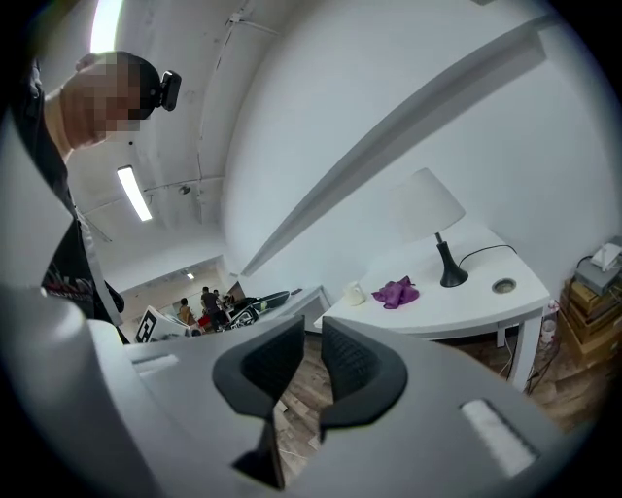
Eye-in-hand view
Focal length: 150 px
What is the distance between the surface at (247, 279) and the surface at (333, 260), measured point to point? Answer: 2.68 metres.
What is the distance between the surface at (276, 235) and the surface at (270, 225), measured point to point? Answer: 0.18 metres.
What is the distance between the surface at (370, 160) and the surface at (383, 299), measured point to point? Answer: 0.78 metres.
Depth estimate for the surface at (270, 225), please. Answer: 1.52 metres.
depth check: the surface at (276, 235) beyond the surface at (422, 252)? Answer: Yep.
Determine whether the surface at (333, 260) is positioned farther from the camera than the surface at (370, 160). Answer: Yep.
